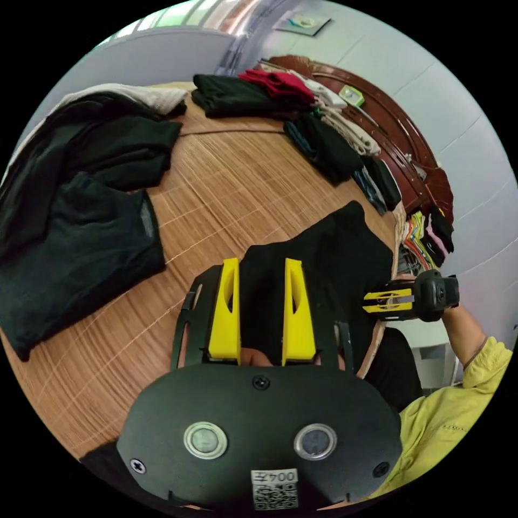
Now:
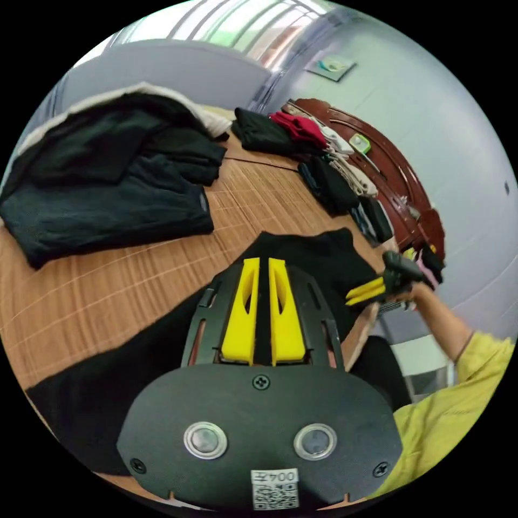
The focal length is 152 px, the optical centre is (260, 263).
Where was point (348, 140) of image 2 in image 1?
[337, 93]
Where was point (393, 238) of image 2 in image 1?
[401, 201]
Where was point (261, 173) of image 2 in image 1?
[234, 144]
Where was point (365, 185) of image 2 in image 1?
[367, 143]
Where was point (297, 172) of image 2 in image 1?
[283, 134]
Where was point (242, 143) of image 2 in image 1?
[205, 112]
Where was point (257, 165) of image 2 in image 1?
[228, 135]
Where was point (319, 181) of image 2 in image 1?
[313, 142]
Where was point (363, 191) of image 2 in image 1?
[366, 150]
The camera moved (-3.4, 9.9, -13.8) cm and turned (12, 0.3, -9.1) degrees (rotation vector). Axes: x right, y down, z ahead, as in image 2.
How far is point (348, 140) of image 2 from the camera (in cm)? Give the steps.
Match in image 1: (337, 93)
Lens distortion: too large to triangulate
Depth by eye ≈ 116.6 cm
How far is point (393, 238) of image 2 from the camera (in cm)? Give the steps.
Match in image 1: (401, 201)
Lens distortion: too large to triangulate
Depth by eye ≈ 104.0 cm
